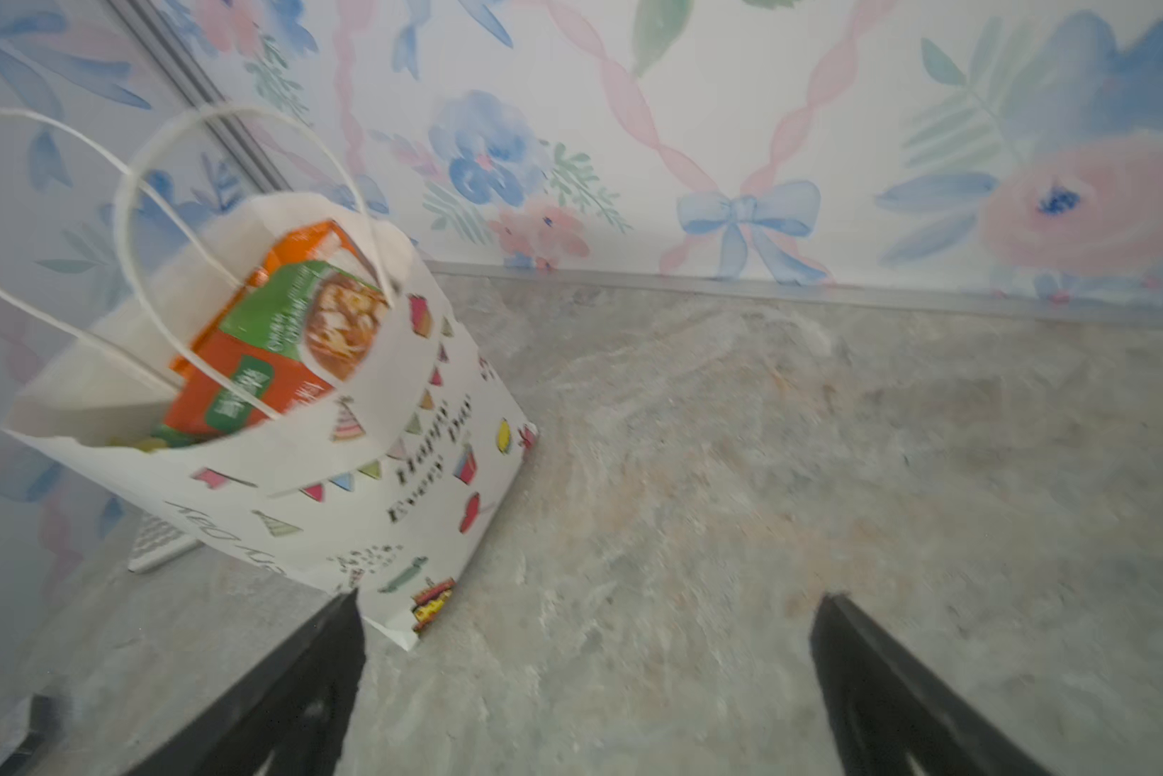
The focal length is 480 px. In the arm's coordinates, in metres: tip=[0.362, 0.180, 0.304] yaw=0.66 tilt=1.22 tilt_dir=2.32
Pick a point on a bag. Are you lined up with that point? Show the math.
Bag: pixel (402, 469)
Spot straight below the gripper: (690, 755)
Gap right in the picture: about -0.131 m
Gap up in the picture: about 0.110 m
Picture right, in the arm's axes = (cos(yaw), sin(yaw)) = (cos(0.66), sin(0.66)) = (0.790, 0.613)
Picture up, in the arm's axes = (-sin(yaw), cos(yaw)) = (-0.613, 0.790)
Move = gap right * picture right + gap up * picture up = -0.131 * (0.790, 0.613) + 0.110 * (-0.613, 0.790) = (-0.171, 0.007) m
Goal = tip + move = (0.362, 0.180) + (-0.171, 0.007) = (0.191, 0.187) m
Distance to move = sqrt((-0.171)^2 + 0.007^2) = 0.171 m
Lined up (within 0.02 m)? 0.171 >= 0.02, so no
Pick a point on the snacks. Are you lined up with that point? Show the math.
Snacks: pixel (292, 337)
Spot straight below the gripper: (690, 755)
Gap right in the picture: about -0.198 m
Gap up in the picture: about 0.178 m
Picture right, in the arm's axes = (cos(yaw), sin(yaw)) = (cos(0.66), sin(0.66)) = (0.790, 0.613)
Picture up, in the arm's axes = (-sin(yaw), cos(yaw)) = (-0.613, 0.790)
Move = gap right * picture right + gap up * picture up = -0.198 * (0.790, 0.613) + 0.178 * (-0.613, 0.790) = (-0.266, 0.019) m
Goal = tip + move = (0.362, 0.180) + (-0.266, 0.019) = (0.096, 0.199) m
Distance to move = sqrt((-0.266)^2 + 0.019^2) = 0.267 m
Lined up (within 0.02 m)? 0.267 >= 0.02, so no
